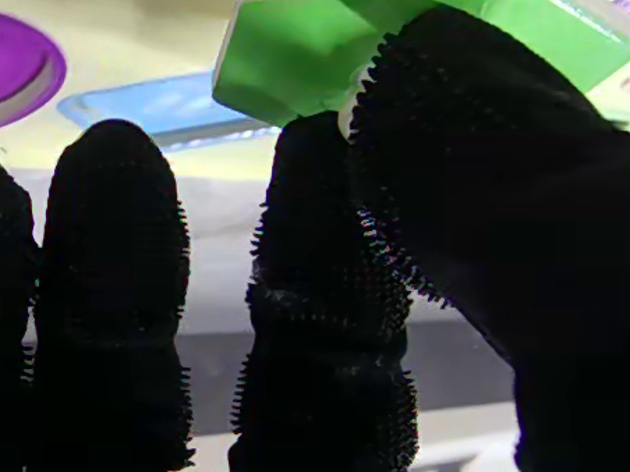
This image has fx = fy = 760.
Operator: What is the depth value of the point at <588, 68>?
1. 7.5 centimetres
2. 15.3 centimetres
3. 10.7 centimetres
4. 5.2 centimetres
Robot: 3
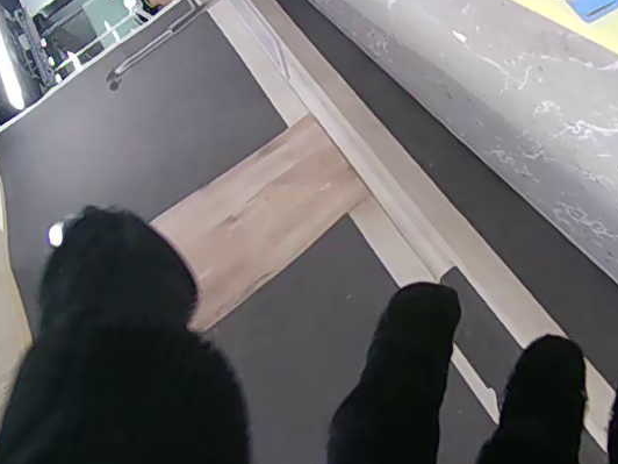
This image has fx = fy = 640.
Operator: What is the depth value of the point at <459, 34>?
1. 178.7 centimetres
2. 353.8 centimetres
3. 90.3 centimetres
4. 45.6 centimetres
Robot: 4
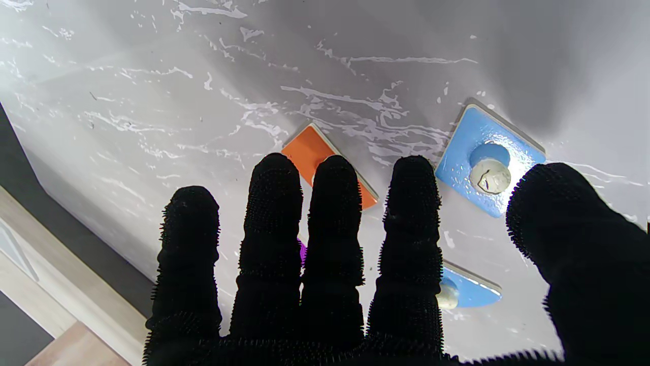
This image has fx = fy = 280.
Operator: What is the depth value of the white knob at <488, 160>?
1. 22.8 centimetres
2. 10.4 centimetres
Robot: 2
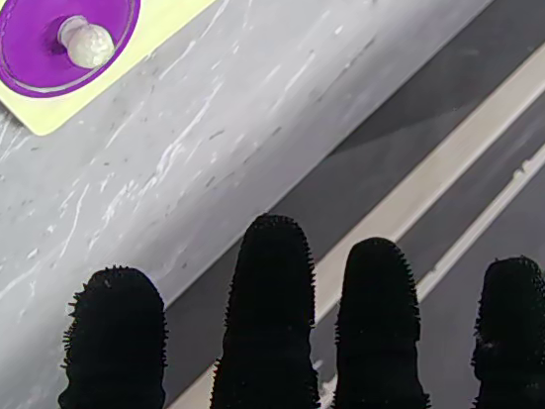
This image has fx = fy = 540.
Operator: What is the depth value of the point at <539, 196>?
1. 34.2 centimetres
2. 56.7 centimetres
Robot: 2
